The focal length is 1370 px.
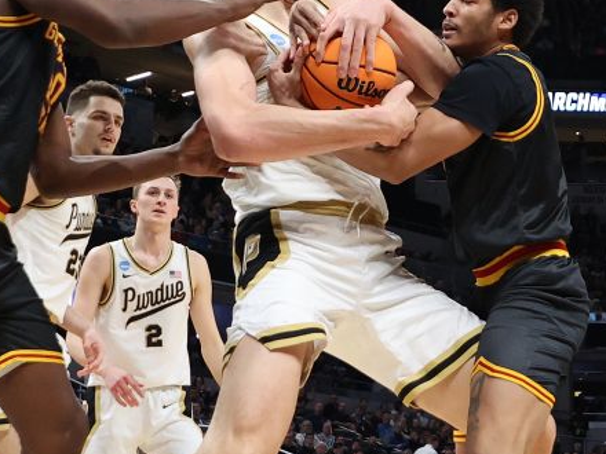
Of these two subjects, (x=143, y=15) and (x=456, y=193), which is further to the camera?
(x=456, y=193)

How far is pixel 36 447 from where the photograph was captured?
3909 millimetres

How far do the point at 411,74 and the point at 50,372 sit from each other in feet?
4.80

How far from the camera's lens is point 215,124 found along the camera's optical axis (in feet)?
12.7

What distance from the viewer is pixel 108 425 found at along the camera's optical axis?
21.0ft

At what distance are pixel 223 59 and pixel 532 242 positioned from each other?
111cm

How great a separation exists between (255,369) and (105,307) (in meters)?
2.86

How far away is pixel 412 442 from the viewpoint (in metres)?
27.6

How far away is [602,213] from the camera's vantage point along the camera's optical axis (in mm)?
41371

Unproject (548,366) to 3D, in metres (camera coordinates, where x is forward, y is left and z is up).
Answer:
(4.05, -0.72, -0.41)

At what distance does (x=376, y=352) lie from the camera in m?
4.21

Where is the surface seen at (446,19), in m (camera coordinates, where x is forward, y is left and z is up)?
(4.50, -0.46, 0.67)

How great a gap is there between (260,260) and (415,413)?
88.8 feet

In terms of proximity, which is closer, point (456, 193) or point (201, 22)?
point (201, 22)

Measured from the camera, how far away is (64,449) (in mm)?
3928

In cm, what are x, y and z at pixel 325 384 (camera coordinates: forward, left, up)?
(3056, -51, -353)

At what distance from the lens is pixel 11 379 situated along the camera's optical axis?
383 centimetres

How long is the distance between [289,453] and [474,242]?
1780cm

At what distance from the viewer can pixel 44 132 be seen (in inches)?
166

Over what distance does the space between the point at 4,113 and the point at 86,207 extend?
276 centimetres

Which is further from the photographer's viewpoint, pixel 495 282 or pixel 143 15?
pixel 495 282
